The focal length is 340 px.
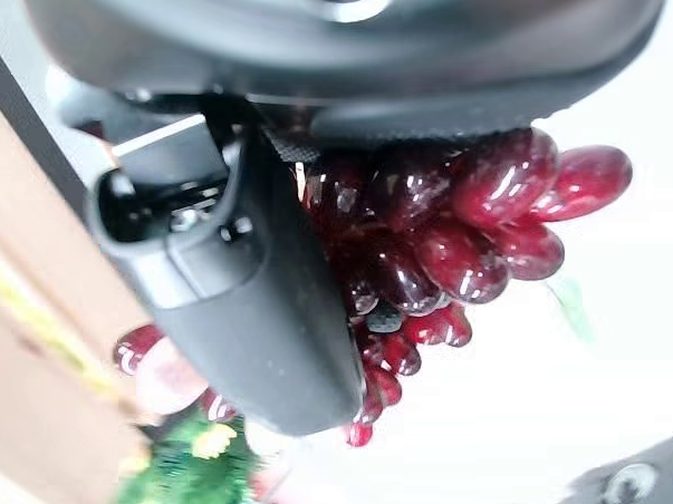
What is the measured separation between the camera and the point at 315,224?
10.6 centimetres

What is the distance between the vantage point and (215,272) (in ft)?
0.185

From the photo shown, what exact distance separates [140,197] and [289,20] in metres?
0.039

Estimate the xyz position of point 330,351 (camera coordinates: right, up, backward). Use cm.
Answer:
(-0.1, -2.5, -8.3)

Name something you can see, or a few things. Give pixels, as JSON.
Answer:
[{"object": "red grapes", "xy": [467, 231]}]

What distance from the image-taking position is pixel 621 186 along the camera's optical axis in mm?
94

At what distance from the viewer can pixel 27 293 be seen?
0.651 feet

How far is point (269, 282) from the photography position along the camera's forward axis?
62mm

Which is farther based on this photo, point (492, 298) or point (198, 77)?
point (492, 298)

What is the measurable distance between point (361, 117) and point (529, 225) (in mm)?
68

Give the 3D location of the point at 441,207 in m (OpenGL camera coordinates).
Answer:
(0.029, 0.012, -0.094)

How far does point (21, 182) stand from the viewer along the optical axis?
201mm

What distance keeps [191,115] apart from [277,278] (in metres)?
0.031

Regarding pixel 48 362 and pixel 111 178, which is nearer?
pixel 111 178

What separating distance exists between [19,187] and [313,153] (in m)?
0.213

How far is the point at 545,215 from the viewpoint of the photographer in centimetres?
9.8

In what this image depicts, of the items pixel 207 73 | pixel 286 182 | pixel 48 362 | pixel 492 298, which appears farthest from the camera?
pixel 48 362

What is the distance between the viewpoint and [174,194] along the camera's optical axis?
60mm
